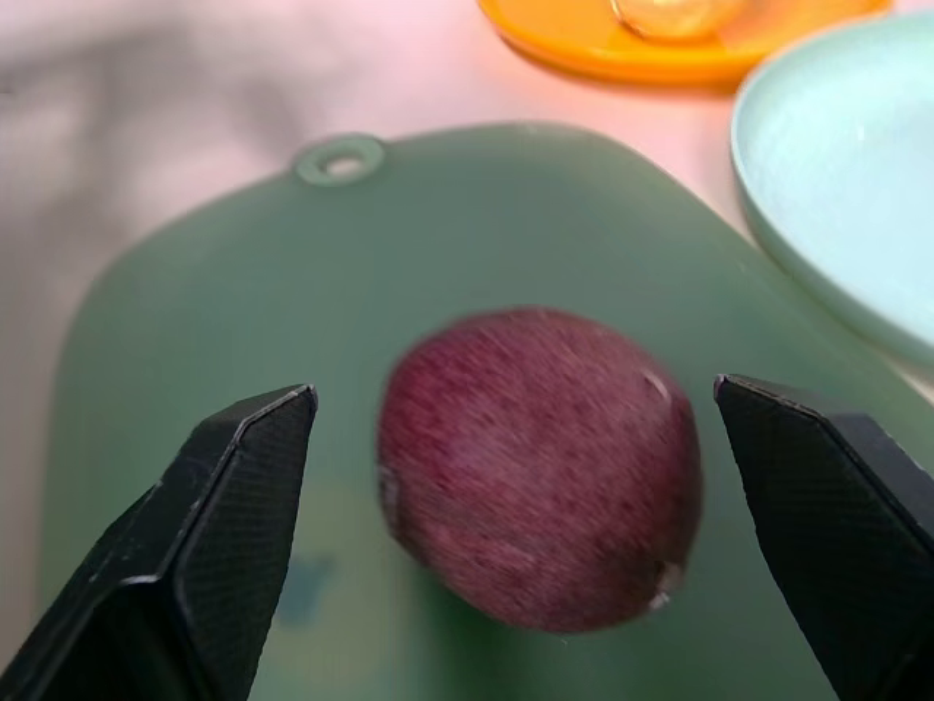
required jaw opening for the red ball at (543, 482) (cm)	5.3
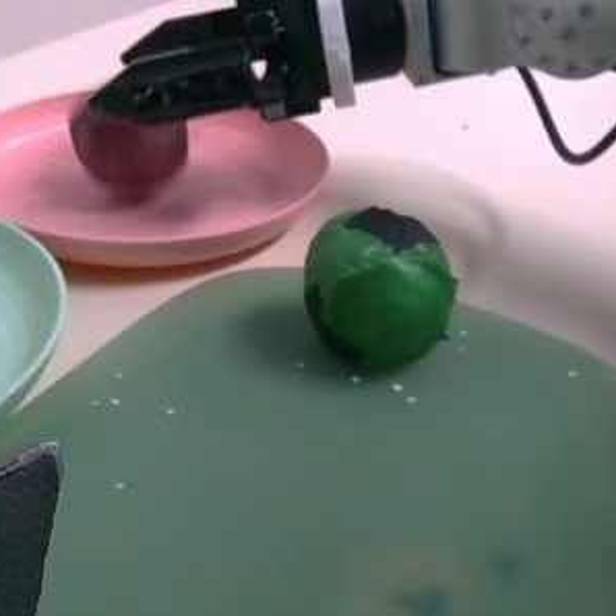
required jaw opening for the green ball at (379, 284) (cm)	5.2
